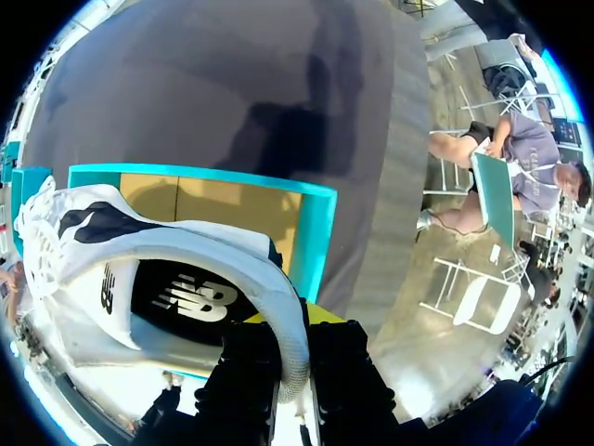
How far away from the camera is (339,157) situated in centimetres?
30.6

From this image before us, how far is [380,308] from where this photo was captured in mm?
381

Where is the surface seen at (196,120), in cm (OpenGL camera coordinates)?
(-16.7, 17.9, -26.3)

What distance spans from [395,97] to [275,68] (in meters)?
0.240

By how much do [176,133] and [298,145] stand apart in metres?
0.212

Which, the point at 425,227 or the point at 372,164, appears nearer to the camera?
the point at 372,164

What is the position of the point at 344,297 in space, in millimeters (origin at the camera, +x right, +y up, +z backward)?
(95, -137, -358)

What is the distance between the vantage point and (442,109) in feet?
3.331

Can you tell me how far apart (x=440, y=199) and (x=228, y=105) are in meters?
1.477

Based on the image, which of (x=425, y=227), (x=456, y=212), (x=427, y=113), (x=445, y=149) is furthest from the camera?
(x=425, y=227)

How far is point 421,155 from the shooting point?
32.5cm

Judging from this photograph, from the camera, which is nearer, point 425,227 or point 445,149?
point 445,149

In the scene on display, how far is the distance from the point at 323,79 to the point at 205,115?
0.700ft

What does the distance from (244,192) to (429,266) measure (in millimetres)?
1535

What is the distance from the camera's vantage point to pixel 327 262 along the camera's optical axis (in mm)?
338

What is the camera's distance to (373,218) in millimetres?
336

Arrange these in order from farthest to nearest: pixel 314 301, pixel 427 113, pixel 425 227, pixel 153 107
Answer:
pixel 425 227, pixel 427 113, pixel 153 107, pixel 314 301

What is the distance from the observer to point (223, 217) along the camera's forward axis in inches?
11.76

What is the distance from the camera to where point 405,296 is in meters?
1.294

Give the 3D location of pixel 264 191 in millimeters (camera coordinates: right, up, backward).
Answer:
(-49, 55, -298)

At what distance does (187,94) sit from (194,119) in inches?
2.31

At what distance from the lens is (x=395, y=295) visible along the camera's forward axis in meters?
0.379

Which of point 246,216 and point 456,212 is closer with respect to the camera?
point 246,216
